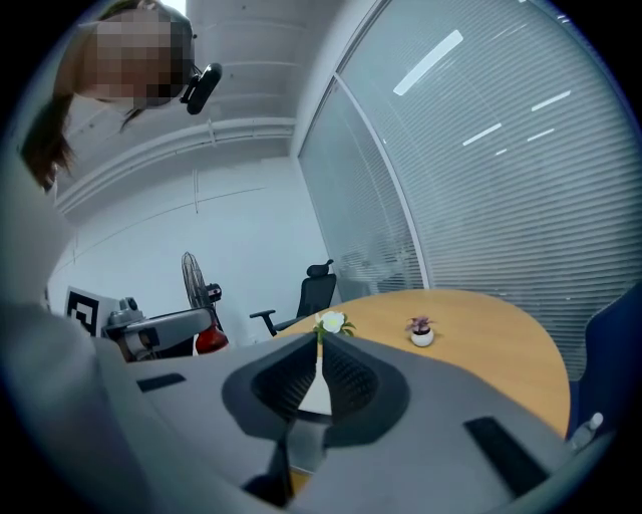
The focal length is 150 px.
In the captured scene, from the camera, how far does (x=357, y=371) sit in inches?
2.56

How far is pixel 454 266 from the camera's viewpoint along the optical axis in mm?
572

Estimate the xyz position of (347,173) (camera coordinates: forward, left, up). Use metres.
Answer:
(1.062, -0.179, 0.652)

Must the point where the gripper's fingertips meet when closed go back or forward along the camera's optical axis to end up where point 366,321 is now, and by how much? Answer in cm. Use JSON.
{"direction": "forward", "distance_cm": 50.3}

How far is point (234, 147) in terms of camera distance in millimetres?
1705

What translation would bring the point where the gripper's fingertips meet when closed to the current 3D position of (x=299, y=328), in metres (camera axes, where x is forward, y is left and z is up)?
(0.613, 0.118, -0.303)

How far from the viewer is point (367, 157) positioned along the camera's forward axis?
84.4 centimetres

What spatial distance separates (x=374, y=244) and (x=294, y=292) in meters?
1.12

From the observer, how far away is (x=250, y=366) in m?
0.06

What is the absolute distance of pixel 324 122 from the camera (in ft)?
3.55

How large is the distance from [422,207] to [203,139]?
2237 mm

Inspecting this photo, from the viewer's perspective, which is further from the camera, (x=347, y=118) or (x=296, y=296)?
(x=296, y=296)

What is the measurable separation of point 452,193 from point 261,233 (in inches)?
69.58

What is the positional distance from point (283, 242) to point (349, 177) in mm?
1074

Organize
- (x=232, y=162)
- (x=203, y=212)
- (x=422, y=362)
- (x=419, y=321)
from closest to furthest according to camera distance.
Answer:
(x=422, y=362), (x=419, y=321), (x=203, y=212), (x=232, y=162)

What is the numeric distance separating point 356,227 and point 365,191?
295 millimetres

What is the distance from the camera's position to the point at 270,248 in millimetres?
1719

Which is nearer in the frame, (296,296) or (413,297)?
(413,297)

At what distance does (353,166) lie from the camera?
3.225 feet

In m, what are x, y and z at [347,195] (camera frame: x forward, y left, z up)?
(1.145, -0.186, 0.502)

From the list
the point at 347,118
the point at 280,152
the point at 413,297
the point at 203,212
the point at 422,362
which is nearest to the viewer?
the point at 422,362

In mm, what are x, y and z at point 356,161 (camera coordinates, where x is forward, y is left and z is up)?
(940, -227, 679)

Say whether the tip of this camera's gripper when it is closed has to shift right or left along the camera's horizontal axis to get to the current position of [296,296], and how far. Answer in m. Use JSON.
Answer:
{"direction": "left", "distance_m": 0.322}

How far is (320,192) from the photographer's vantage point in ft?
4.93

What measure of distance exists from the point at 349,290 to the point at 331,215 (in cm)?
78.3

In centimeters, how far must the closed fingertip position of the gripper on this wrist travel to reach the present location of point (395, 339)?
44.7

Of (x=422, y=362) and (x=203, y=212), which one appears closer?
(x=422, y=362)
